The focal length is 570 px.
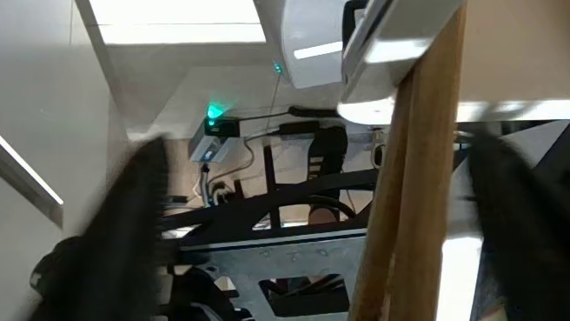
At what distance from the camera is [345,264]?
1.077ft

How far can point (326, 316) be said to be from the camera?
38.1 cm

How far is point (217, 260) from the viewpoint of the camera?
1.066ft

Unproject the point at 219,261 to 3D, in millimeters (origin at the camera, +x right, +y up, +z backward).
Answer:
(-39, -60, -326)

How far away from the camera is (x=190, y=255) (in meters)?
0.323

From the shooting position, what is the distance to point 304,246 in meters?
0.312

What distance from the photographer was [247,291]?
352 mm

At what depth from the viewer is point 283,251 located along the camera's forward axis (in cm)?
31.7

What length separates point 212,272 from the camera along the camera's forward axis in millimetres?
335

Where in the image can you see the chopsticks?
(403, 277)
